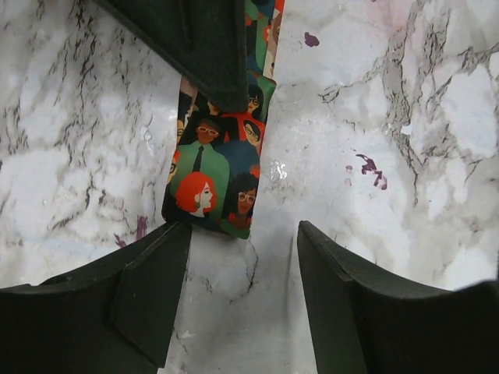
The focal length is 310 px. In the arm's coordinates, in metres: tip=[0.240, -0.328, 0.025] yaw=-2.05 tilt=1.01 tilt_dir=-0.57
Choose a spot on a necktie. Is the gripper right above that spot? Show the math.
Necktie: pixel (196, 167)
Where the gripper would land: (238, 229)
Error right in the image ~ -0.020 m
Error up in the image ~ 0.026 m
Image right, in the arm's axes = (cos(yaw), sin(yaw)) = (cos(-2.05), sin(-2.05)) = (-0.461, -0.887)
Image up, in the arm's axes = (-sin(yaw), cos(yaw)) = (0.887, -0.461)
Move = error right * image right + error up * image up = -0.020 * (-0.461, -0.887) + 0.026 * (0.887, -0.461) = (0.032, 0.006) m
New position = tip + move = (0.240, -0.328) + (0.032, 0.006) = (0.272, -0.322) m
Length of the move = sqrt(0.032**2 + 0.006**2) = 0.033 m
Lined up (within 0.02 m)? 0.033 >= 0.02, so no
